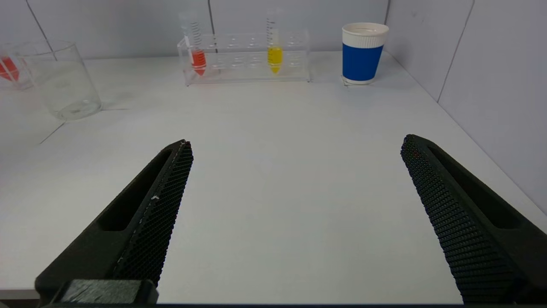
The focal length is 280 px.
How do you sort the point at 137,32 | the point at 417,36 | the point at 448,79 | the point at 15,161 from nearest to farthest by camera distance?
the point at 15,161 → the point at 448,79 → the point at 417,36 → the point at 137,32

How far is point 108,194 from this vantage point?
30.4cm

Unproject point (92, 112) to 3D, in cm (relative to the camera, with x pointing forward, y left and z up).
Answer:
(45.2, 30.0, 7.4)

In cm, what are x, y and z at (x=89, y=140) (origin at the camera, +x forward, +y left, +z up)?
(39.2, 26.4, 2.4)

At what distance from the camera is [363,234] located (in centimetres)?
25.3

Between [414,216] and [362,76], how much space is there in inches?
11.86

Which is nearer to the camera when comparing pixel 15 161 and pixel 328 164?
pixel 328 164

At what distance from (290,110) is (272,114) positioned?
0.029 meters

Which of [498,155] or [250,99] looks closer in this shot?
[498,155]

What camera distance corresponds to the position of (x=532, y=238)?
2.80 inches

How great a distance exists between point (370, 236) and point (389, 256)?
24 mm

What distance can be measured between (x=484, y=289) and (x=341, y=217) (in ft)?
0.648

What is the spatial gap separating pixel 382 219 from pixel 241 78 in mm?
386

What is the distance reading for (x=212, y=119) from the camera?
16.72 inches

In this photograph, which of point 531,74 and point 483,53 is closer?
point 531,74

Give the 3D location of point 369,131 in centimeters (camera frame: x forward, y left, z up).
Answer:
(38.3, -13.0, 3.5)

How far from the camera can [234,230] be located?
0.858 ft

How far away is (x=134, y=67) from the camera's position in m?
0.620

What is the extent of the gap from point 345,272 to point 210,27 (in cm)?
61.0

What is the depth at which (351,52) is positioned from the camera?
1.545 ft

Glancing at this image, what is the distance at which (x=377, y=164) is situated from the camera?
0.330 metres

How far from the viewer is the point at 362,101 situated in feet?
1.490

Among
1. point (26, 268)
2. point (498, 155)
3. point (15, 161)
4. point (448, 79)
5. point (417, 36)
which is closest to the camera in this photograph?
point (26, 268)
